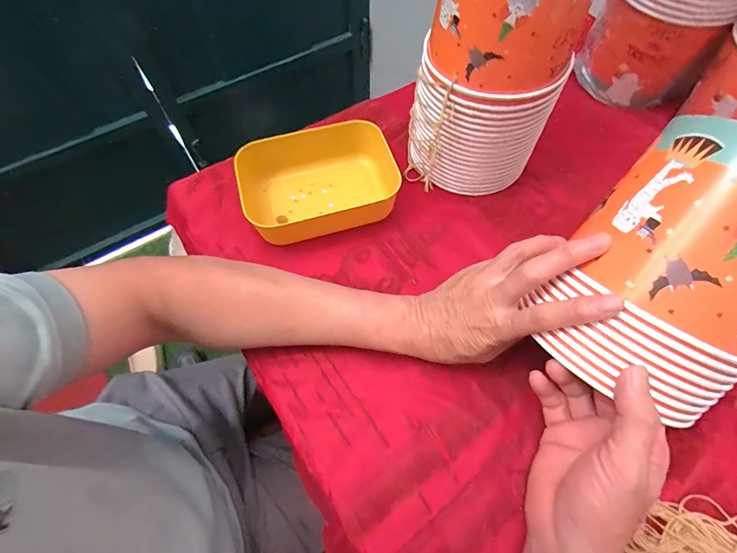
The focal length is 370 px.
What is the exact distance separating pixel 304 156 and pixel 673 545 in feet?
1.851

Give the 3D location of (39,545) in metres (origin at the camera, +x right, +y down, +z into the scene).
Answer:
(-0.212, 0.173, 0.238)

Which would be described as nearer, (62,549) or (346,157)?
(62,549)

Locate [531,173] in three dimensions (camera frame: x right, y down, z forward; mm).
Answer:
(232, -147, 527)

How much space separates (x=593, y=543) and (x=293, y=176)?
0.491 metres

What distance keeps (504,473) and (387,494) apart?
113mm

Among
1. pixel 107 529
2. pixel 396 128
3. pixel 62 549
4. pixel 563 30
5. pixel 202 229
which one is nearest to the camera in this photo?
pixel 62 549

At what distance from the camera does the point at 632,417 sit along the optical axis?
24.9cm

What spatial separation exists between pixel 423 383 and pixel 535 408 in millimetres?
113

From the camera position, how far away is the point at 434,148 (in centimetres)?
46.5

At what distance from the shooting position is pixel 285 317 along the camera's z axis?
1.205ft

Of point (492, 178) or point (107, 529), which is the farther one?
point (492, 178)

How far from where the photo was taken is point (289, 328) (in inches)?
14.61

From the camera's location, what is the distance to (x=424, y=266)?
461mm

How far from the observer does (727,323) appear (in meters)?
0.250

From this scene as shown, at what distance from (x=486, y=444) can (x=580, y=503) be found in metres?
0.115

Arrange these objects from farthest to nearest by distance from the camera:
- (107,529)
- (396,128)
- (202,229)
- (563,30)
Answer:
(396,128) → (202,229) → (563,30) → (107,529)

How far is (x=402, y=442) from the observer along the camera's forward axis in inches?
14.52

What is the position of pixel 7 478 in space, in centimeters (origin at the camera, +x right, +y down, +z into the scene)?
(-22.4, 12.5, 23.0)

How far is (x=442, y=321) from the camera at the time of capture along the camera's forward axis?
357 millimetres

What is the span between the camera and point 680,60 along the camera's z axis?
51.6 centimetres

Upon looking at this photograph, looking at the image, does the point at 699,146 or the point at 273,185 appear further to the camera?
the point at 273,185

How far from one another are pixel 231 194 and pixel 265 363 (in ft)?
0.790
